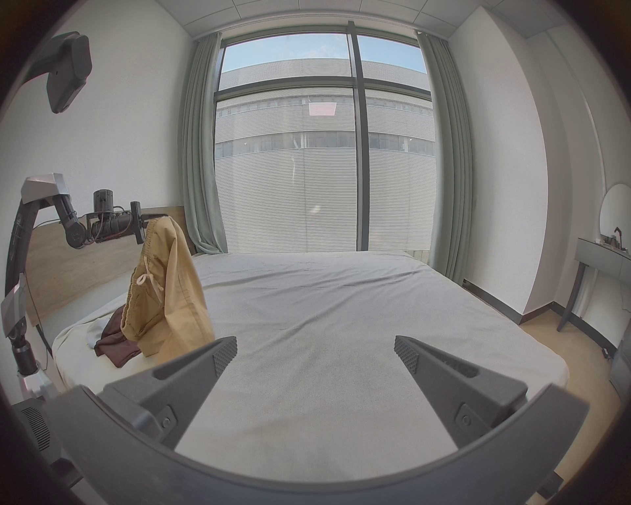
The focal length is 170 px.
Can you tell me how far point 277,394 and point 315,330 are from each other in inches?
9.56

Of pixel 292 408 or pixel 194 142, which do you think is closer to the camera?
pixel 292 408

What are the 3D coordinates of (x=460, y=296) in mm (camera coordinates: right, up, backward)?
(687, -206, -636)

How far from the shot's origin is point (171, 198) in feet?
3.871

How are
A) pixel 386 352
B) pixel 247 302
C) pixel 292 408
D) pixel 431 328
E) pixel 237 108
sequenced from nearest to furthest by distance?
pixel 292 408 < pixel 386 352 < pixel 431 328 < pixel 247 302 < pixel 237 108

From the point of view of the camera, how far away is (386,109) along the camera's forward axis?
124.3 centimetres

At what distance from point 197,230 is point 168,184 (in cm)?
49.1

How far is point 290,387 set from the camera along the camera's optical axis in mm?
327

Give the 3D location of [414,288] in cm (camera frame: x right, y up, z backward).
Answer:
(49.5, -17.5, -75.9)

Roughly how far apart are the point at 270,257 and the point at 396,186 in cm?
126.6

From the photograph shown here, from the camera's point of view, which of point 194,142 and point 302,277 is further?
point 194,142

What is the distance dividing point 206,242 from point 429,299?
1.729m

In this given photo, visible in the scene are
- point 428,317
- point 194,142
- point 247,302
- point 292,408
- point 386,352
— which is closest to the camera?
point 292,408

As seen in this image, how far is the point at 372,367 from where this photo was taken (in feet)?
1.197

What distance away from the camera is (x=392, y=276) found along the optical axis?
2.976ft

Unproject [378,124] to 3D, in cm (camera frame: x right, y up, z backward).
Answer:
(58.7, 118.1, -127.4)

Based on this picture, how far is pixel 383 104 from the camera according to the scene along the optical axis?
4.056 feet

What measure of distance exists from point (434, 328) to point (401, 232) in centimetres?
118.3

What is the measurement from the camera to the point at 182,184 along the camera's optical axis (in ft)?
4.067

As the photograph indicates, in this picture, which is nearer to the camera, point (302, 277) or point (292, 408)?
point (292, 408)

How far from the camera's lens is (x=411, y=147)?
4.274 feet

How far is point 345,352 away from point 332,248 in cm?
126.1

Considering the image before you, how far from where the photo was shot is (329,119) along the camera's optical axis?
1346 millimetres
